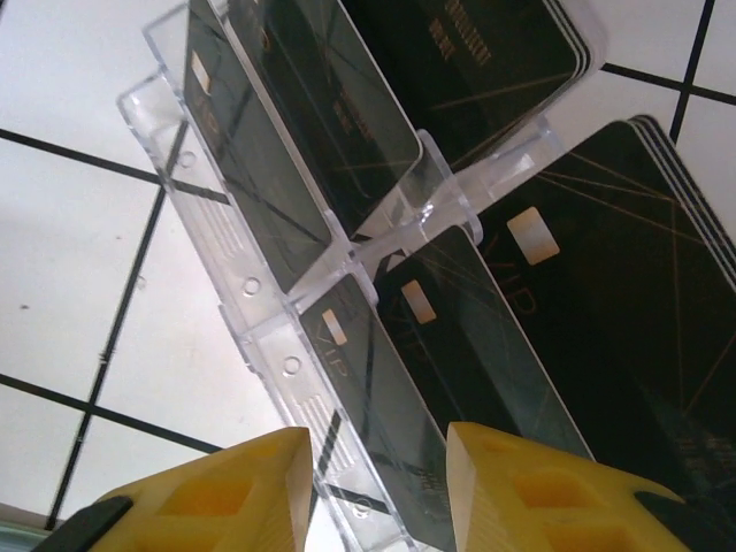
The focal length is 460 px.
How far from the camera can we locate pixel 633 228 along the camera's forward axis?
8.0cm

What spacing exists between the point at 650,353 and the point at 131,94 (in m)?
0.215

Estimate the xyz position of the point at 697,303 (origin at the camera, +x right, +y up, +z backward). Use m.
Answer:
(0.056, -0.004, -0.077)

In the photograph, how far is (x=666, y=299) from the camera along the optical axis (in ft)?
0.263

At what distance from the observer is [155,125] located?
0.195 meters

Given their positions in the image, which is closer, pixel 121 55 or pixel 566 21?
pixel 566 21

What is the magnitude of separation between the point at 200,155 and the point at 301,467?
153 mm

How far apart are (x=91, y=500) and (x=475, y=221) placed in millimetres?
192

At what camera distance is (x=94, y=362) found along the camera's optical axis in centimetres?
18.9

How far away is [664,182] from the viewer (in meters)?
0.074

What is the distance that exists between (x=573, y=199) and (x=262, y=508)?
0.075 meters

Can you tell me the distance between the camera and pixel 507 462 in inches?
2.85

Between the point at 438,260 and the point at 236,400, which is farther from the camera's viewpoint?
the point at 236,400

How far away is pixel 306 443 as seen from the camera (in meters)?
0.087

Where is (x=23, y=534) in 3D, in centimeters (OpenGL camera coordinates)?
(-13.6, -10.0, -17.9)

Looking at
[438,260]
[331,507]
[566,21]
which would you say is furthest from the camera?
[331,507]

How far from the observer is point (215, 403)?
0.186 meters

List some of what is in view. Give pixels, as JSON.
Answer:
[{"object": "credit cards", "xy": [368, 403]}, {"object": "clear rack", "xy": [235, 293]}]
